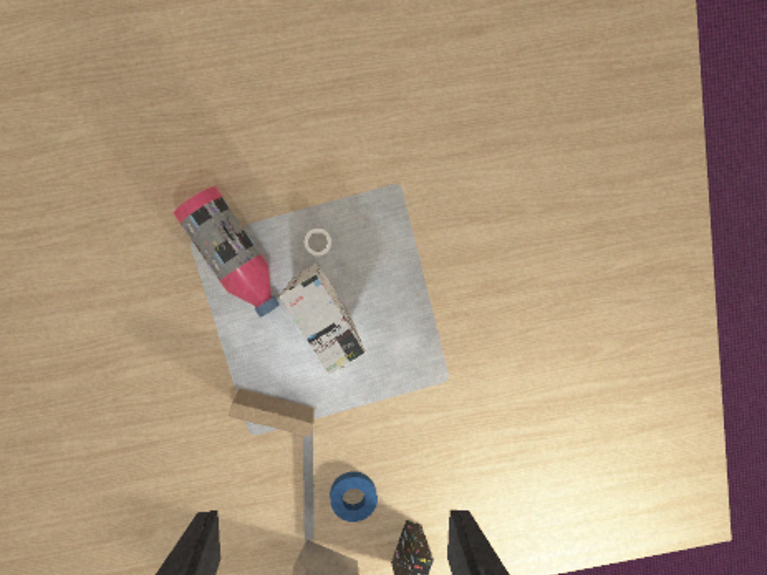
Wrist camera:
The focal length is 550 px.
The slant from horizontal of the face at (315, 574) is 90 deg.
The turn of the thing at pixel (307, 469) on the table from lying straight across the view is 90 deg.
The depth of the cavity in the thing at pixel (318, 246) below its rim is 1.6 cm.
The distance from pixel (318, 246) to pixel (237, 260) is 11.3 cm.
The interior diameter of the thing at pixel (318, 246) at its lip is 2.5 cm.
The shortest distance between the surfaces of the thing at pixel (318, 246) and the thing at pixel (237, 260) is 5.1 cm.
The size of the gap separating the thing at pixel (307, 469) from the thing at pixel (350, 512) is 2.3 cm.
